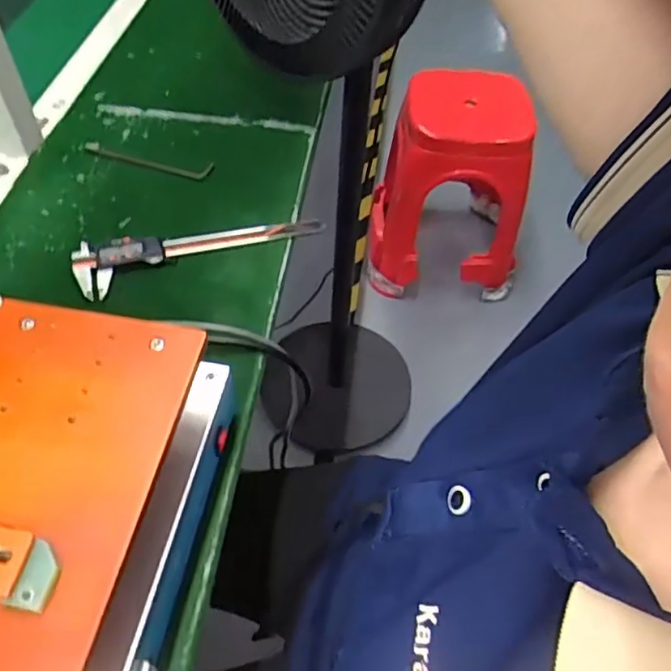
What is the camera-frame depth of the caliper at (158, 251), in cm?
57.5
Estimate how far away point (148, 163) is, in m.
0.657
